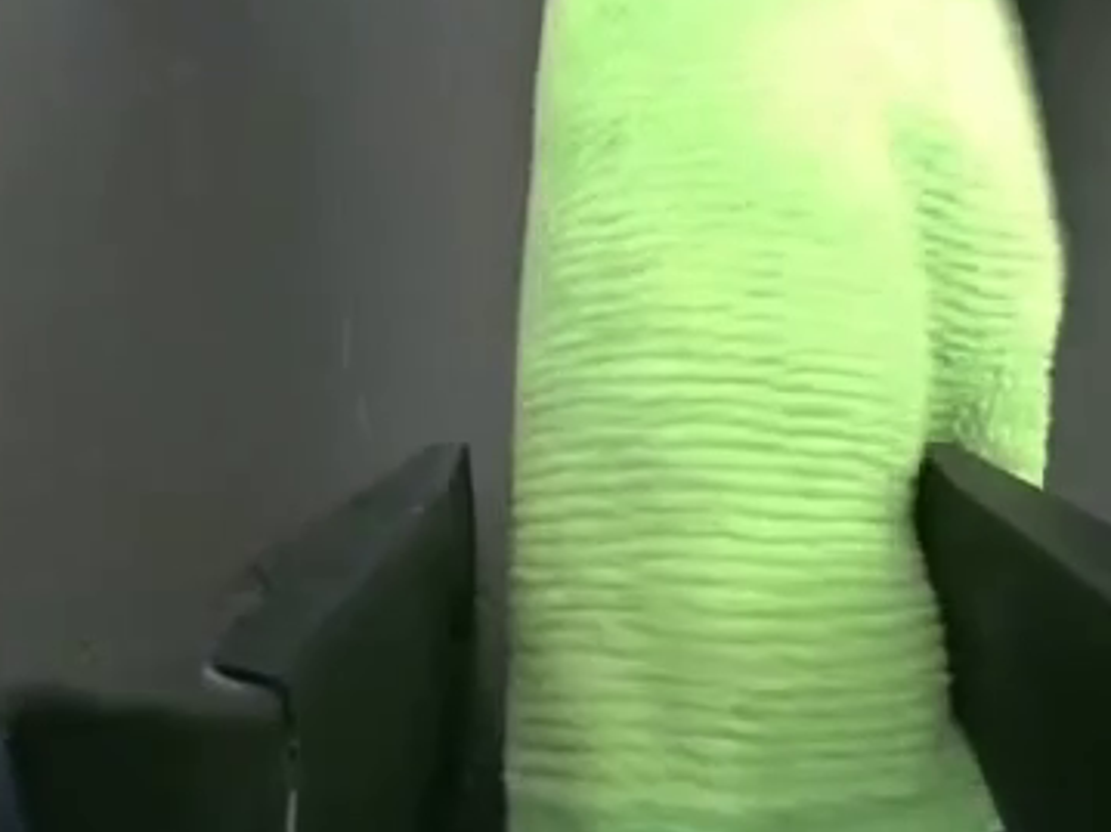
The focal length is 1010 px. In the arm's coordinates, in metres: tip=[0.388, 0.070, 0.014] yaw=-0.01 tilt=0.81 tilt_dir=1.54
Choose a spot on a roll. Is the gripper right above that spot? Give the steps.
Roll: at (753, 307)
Spot straight below the gripper: (700, 481)
Error right in the image ≈ 0.004 m
Error up in the image ≈ 0.013 m
Image right, in the arm's axes = (cos(yaw), sin(yaw)) = (cos(-0.01), sin(-0.01)) = (1.000, -0.010)
Image up, in the arm's axes = (-sin(yaw), cos(yaw)) = (0.010, 1.000)
Move = error right × image right + error up × image up = 0.004 × (1.000, -0.010) + 0.013 × (0.010, 1.000) = (0.004, 0.013) m
Goal = tip + move = (0.388, 0.070) + (0.004, 0.013) = (0.392, 0.083) m
Distance to move = √(0.004² + 0.013²) = 0.014 m
Lined up (within 0.02 m)? 0.014 < 0.02, so yes
